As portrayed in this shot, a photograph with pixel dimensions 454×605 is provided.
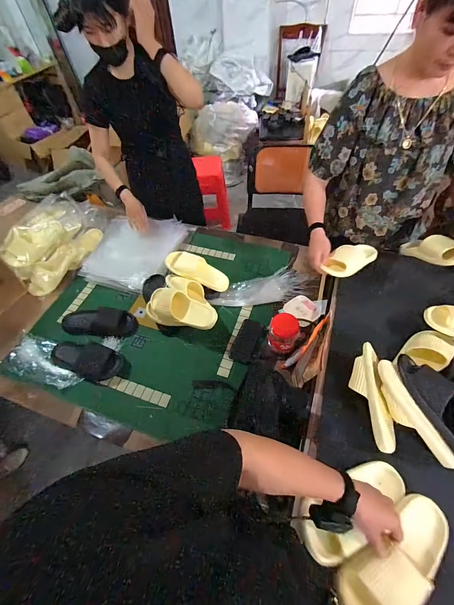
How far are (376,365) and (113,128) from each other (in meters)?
1.323

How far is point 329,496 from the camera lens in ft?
1.447

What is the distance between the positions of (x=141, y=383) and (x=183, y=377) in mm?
136

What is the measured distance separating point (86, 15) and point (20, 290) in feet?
3.229

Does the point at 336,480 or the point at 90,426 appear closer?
the point at 336,480

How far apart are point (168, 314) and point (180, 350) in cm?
14.2

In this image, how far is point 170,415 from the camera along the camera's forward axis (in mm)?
812

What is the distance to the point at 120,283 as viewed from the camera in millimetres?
1131

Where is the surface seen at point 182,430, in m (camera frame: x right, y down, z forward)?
(-0.128, 0.364, 0.778)

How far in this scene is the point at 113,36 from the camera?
859 mm

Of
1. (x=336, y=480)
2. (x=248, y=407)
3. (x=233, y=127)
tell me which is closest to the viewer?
(x=336, y=480)

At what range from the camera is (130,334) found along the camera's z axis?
99.1 cm

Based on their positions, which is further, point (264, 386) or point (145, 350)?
point (145, 350)

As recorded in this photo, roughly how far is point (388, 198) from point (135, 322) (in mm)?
962

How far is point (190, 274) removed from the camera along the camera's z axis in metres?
1.034

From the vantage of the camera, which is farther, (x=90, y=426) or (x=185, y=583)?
(x=90, y=426)

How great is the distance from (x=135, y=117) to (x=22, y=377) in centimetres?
110.6

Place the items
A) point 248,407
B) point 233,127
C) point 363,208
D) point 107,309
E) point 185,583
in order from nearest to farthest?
point 185,583 → point 248,407 → point 363,208 → point 107,309 → point 233,127

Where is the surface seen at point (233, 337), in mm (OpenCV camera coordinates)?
(22, 123, 967)

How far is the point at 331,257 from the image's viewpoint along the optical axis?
86.1 centimetres

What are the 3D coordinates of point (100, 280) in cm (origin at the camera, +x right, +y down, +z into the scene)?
(-51.7, -8.8, 111.9)

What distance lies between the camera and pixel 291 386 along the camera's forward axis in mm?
789

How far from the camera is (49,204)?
1.182 meters
